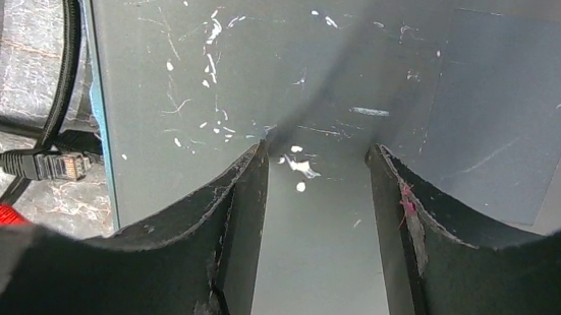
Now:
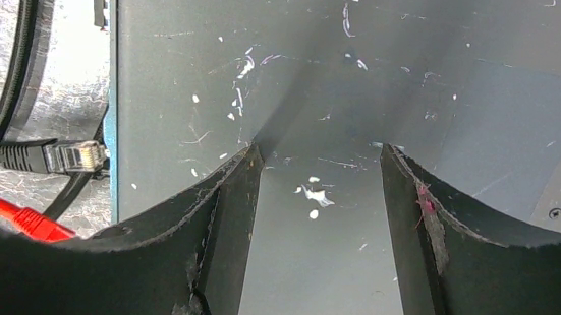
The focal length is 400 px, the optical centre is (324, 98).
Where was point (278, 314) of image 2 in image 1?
[278, 293]
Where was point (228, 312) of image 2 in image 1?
on the gripper
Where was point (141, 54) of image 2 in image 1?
[114, 24]
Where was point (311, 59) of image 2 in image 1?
[277, 19]
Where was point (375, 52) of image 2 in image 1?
[343, 7]
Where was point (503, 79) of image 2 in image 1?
[492, 30]
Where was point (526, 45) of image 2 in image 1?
out of view
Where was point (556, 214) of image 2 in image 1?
out of view
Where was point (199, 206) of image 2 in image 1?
on the gripper
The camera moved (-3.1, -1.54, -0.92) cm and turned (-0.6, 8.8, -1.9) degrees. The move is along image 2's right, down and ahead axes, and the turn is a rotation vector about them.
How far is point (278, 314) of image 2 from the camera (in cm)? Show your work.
Same point in image 1: (278, 293)
Lens distortion: small
Corrected for the turn = (278, 293) rotated by (0.6, -8.8, 1.9) degrees = (208, 291)
Parallax in x = 208 − 278 = -70 px
Pixels from centre = 208 − 324 = -116 px
Depth = (focal length × move right − pixels from centre × move ahead) ÷ parallax = (400 × (-3.1) − (-116) × (-0.92)) ÷ (-70) = (-1240 − 106.72) ÷ (-70) = -1346.72 ÷ (-70) = 19.2 cm
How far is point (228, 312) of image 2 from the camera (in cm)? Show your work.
Same point in image 1: it moves with the camera, so can't triangulate
Estimated depth ≈ 10.3 cm
